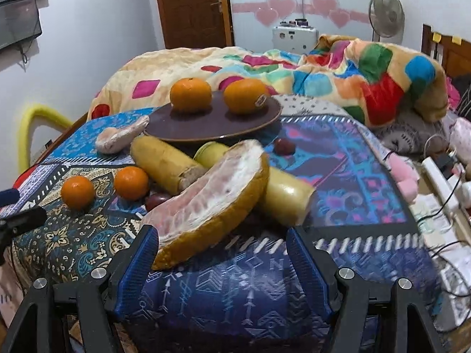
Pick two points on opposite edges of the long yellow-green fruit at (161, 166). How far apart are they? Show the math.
Real size ≈ 3.4 cm
Endpoints: (153, 180), (174, 148)
Size in the image = √((174 − 153)² + (180 − 148)²) = 38 px
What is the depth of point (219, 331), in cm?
10.7
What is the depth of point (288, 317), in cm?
10.5
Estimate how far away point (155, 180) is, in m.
0.190
